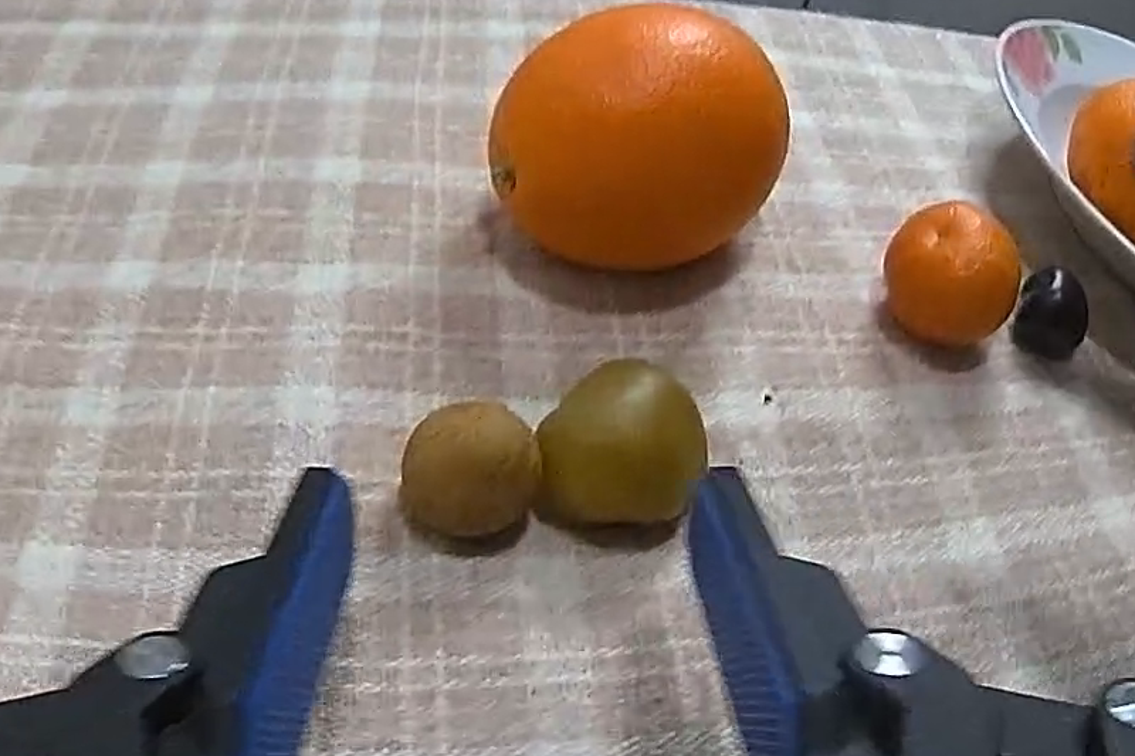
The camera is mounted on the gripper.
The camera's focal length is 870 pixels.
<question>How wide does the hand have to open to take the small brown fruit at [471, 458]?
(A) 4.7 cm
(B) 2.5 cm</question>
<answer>B</answer>
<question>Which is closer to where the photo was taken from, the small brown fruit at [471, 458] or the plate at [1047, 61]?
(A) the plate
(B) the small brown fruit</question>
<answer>B</answer>
